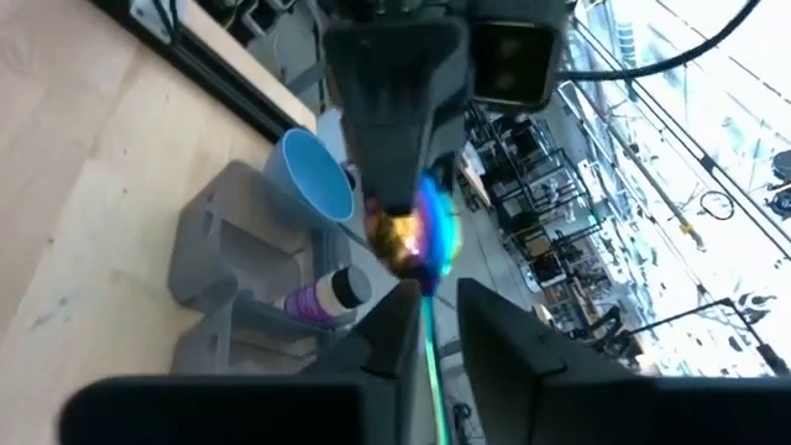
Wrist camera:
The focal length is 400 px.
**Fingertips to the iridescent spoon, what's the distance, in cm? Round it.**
3 centimetres away.

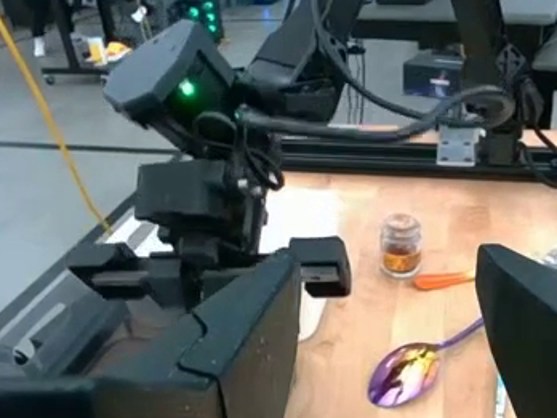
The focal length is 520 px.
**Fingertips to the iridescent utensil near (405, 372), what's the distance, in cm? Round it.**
33 centimetres away.

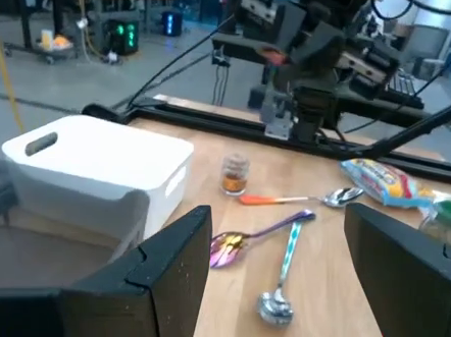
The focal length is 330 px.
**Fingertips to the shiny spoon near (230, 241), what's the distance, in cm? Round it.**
30 centimetres away.

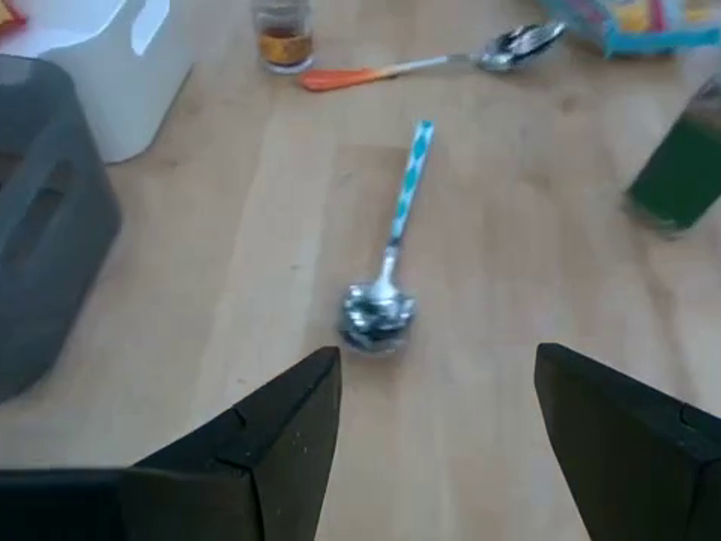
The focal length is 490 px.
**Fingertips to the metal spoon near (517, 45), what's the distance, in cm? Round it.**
33 centimetres away.

